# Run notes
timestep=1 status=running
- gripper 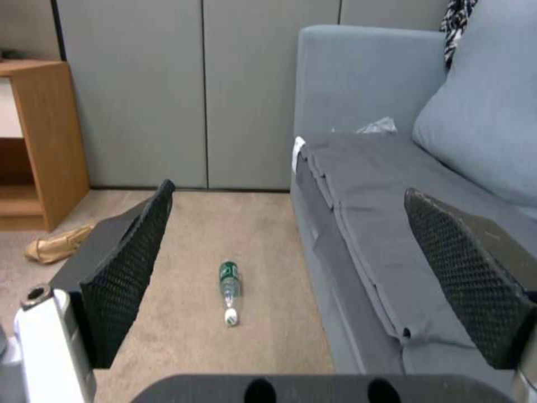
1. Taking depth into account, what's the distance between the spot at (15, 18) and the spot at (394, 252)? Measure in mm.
1449 mm
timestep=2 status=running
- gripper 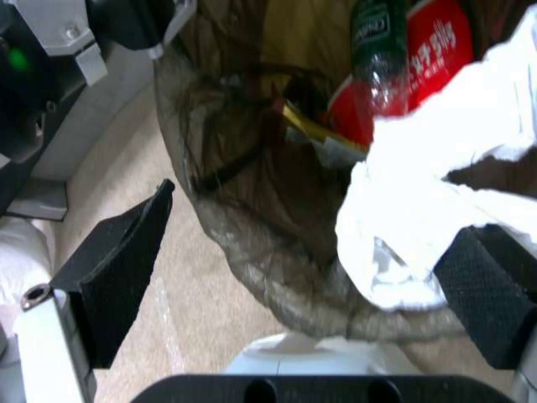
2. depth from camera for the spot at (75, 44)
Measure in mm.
148 mm
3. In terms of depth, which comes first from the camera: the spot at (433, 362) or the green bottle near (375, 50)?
the green bottle near (375, 50)
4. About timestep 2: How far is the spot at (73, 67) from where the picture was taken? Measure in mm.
161 mm
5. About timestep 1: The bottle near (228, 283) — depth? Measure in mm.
753 mm
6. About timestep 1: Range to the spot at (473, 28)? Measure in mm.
832 mm
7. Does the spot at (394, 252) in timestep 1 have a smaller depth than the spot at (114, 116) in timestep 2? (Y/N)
Y
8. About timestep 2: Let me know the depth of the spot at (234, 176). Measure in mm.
254 mm
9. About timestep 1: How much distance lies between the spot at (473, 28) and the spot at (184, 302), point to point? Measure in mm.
1061 mm
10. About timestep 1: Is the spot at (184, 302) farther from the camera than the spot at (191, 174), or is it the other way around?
the spot at (191, 174)
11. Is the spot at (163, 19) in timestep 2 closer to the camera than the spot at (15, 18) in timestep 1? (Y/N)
Y
